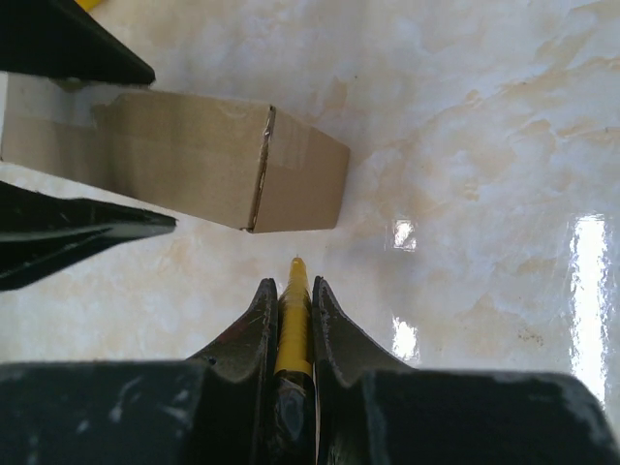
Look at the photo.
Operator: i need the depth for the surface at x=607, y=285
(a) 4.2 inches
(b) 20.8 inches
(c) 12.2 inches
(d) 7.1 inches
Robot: d
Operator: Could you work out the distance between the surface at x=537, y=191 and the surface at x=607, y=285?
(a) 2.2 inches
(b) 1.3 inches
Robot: a
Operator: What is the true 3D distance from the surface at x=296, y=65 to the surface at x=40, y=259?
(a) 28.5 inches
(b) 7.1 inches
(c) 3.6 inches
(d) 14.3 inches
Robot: b
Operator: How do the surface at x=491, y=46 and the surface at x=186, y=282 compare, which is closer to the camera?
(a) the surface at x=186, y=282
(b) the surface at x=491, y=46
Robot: b
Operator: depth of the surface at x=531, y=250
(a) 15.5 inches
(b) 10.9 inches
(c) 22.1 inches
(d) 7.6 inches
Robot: d
